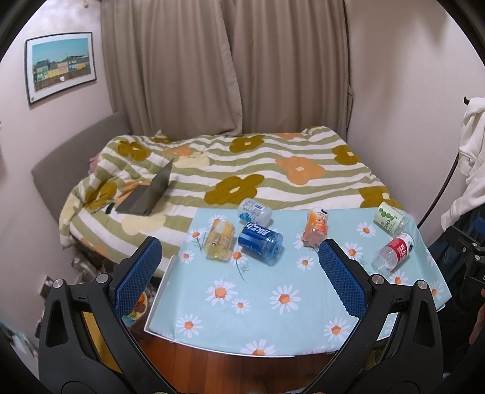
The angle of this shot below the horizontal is 38°.
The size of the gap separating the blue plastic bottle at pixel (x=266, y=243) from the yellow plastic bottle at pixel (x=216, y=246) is 1.7cm.
